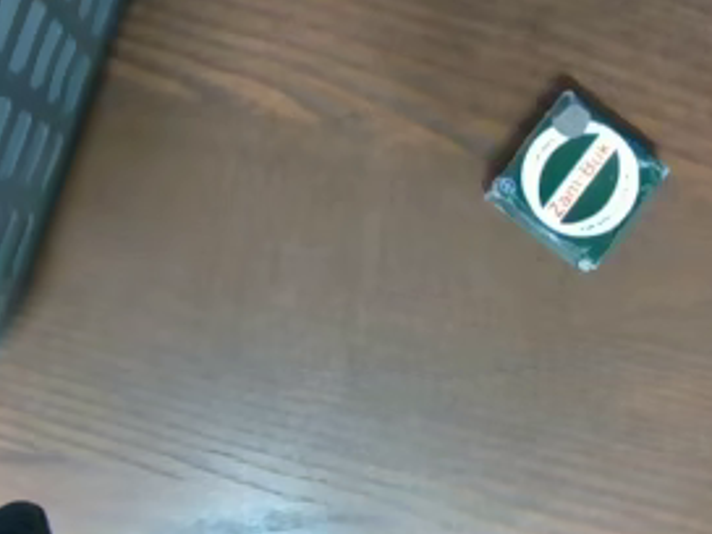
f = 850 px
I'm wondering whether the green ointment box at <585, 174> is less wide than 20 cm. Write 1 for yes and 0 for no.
1
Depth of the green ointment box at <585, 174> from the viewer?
The green ointment box at <585, 174> appears at a camera distance of 405 mm.
